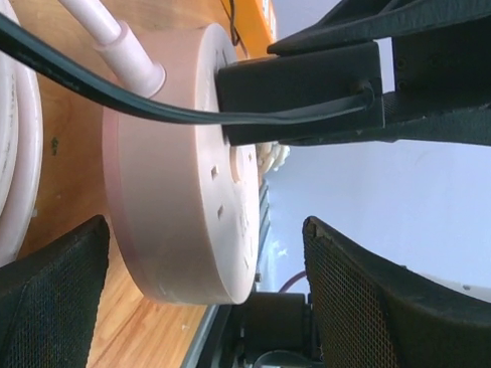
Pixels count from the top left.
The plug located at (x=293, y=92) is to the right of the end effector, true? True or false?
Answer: true
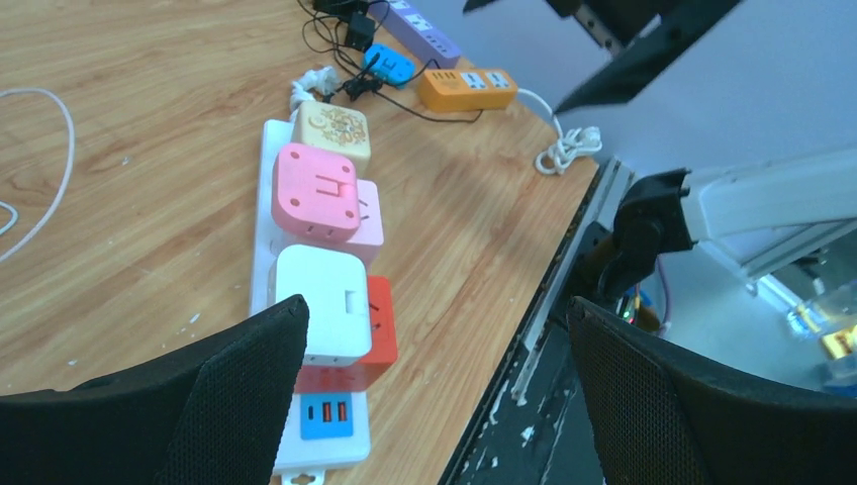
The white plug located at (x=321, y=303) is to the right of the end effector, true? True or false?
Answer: false
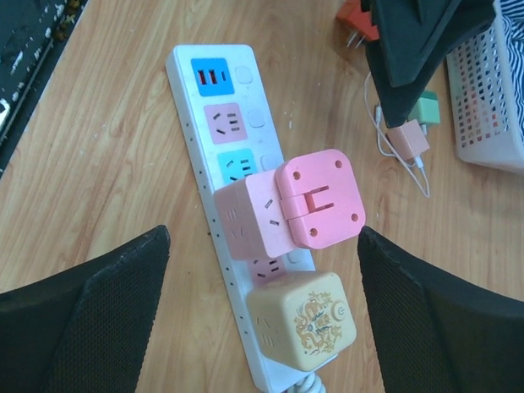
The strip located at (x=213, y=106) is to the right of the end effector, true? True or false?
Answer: false
